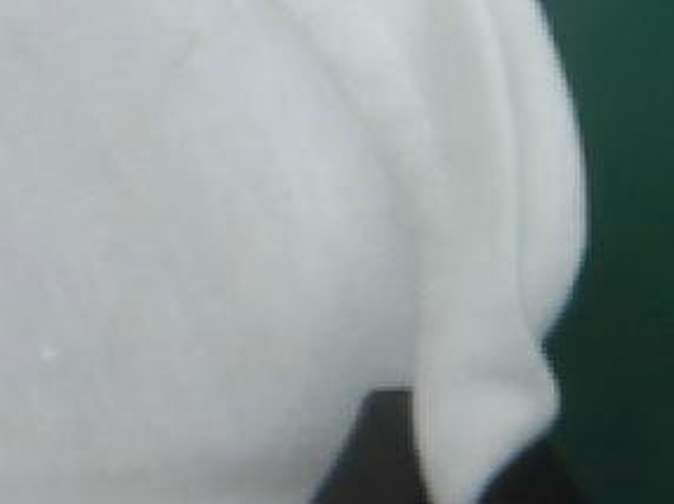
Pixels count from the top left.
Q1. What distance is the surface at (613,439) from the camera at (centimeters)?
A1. It's about 12.5 cm away.

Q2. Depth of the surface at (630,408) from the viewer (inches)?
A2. About 4.9 in from the camera.

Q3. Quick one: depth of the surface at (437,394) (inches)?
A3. 4.5 in or so.

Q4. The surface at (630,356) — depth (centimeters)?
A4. Around 12.4 cm.

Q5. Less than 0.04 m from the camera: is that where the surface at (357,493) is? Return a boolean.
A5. false

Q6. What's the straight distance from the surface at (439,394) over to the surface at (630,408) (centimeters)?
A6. About 2.4 cm.

